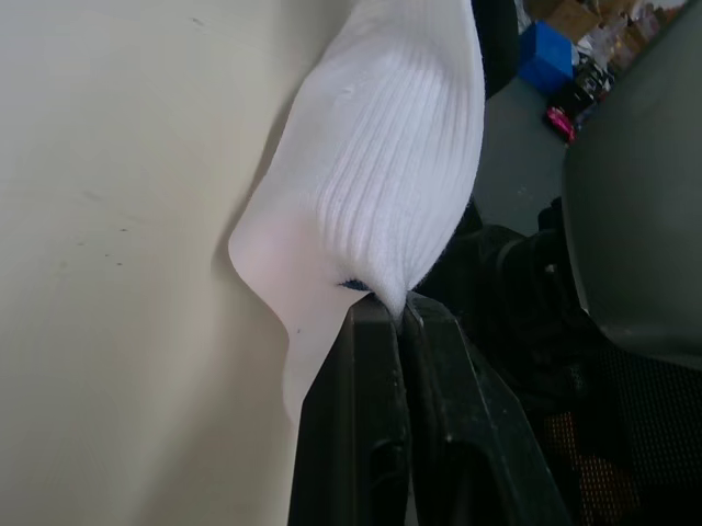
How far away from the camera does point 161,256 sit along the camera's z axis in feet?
0.468

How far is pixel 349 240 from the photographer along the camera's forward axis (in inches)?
3.55

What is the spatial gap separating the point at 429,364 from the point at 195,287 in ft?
0.327

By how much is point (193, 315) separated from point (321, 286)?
5.8 cm

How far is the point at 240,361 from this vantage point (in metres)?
0.139

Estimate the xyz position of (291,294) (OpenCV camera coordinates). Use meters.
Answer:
(-0.016, 0.008, 0.117)

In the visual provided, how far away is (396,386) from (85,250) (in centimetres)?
11.4

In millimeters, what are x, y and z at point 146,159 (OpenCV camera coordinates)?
(-74, -37, 156)

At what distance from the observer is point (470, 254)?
31.7cm

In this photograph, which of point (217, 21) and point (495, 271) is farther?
point (495, 271)

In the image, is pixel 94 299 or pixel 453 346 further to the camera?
pixel 94 299

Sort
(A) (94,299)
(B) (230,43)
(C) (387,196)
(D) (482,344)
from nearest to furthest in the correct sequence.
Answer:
(C) (387,196) < (A) (94,299) < (B) (230,43) < (D) (482,344)

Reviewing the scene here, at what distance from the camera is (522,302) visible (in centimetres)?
27.0

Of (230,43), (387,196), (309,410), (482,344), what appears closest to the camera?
(309,410)

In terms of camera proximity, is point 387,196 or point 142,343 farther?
point 142,343

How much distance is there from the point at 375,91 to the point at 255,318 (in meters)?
0.082

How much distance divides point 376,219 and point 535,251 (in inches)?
8.25

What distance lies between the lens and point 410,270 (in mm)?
92

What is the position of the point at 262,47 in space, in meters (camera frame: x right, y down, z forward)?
(-0.043, -0.105, 0.211)

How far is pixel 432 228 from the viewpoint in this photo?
0.097 m

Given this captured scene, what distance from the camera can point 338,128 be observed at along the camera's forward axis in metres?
0.112

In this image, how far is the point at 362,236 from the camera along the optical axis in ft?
0.294

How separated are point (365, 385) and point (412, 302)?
0.022 metres
